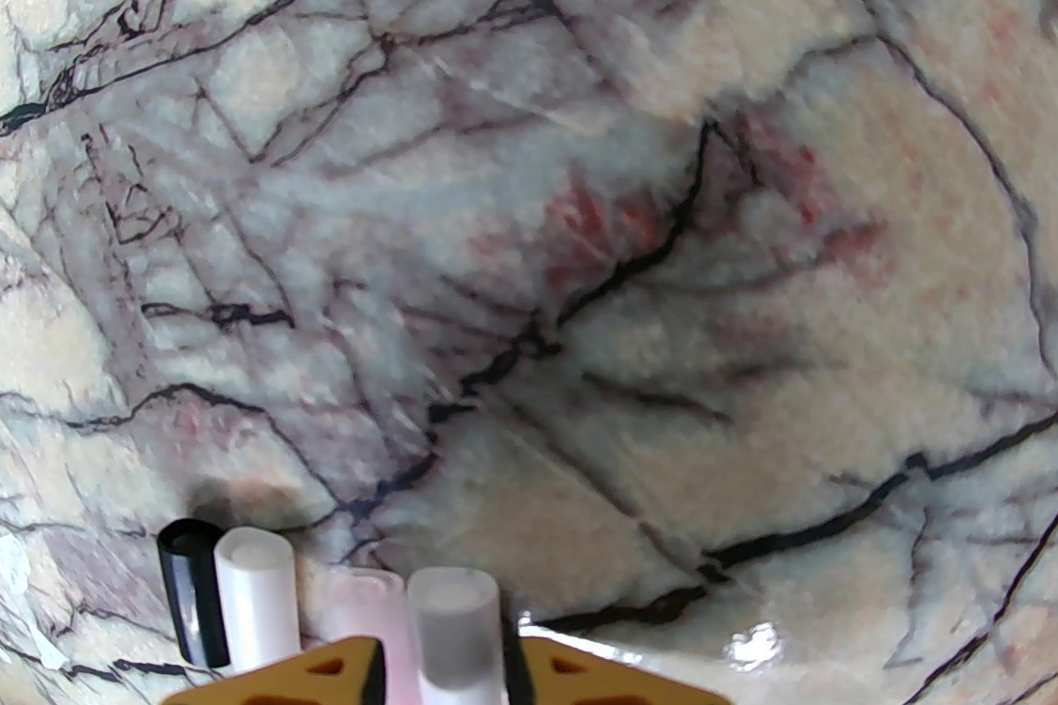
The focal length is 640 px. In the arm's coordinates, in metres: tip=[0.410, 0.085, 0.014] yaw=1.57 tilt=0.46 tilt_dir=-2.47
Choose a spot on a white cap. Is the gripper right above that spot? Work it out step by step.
White cap: pixel (454, 604)
Where the gripper would land: (467, 612)
Gap right in the picture: about -0.002 m
Gap up in the picture: about 0.001 m
Picture right, in the arm's axes = (cos(yaw), sin(yaw)) = (cos(1.57), sin(1.57)) = (0.001, 1.000)
Picture up, in the arm's axes = (-sin(yaw), cos(yaw)) = (-1.000, 0.001)
Move = gap right * picture right + gap up * picture up = -0.002 * (0.001, 1.000) + 0.001 * (-1.000, 0.001) = (-0.001, -0.002) m
Target = tip + move = (0.410, 0.085) + (-0.001, -0.002) = (0.409, 0.083) m
Distance to move = sqrt((-0.001)^2 + (-0.002)^2) = 0.002 m
Lined up (within 0.02 m)? 0.002 < 0.02, so yes
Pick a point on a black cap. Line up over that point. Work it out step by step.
Black cap: pixel (187, 541)
Where the gripper would land: (467, 612)
Gap right in the picture: about -0.058 m
Gap up in the picture: about -0.001 m
Picture right, in the arm's axes = (cos(yaw), sin(yaw)) = (cos(1.57), sin(1.57)) = (0.001, 1.000)
Picture up, in the arm's axes = (-sin(yaw), cos(yaw)) = (-1.000, 0.001)
Move = gap right * picture right + gap up * picture up = -0.058 * (0.001, 1.000) + (-0.001) * (-1.000, 0.001) = (0.001, -0.058) m
Target = tip + move = (0.410, 0.085) + (0.001, -0.058) = (0.411, 0.027) m
Distance to move = sqrt(0.001^2 + (-0.058)^2) = 0.058 m
Lined up before moving (within 0.02 m)? 0.058 >= 0.02, so no
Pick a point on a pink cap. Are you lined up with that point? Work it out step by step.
Pink cap: pixel (366, 601)
Where the gripper would land: (467, 612)
Gap right in the picture: about -0.020 m
Gap up in the picture: about -0.006 m
Picture right, in the arm's axes = (cos(yaw), sin(yaw)) = (cos(1.57), sin(1.57)) = (0.001, 1.000)
Picture up, in the arm's axes = (-sin(yaw), cos(yaw)) = (-1.000, 0.001)
Move = gap right * picture right + gap up * picture up = -0.020 * (0.001, 1.000) + (-0.006) * (-1.000, 0.001) = (0.006, -0.020) m
Target = tip + move = (0.410, 0.085) + (0.006, -0.020) = (0.416, 0.065) m
Distance to move = sqrt(0.006^2 + (-0.020)^2) = 0.021 m
Lined up (within 0.02 m)? 0.021 >= 0.02, so no
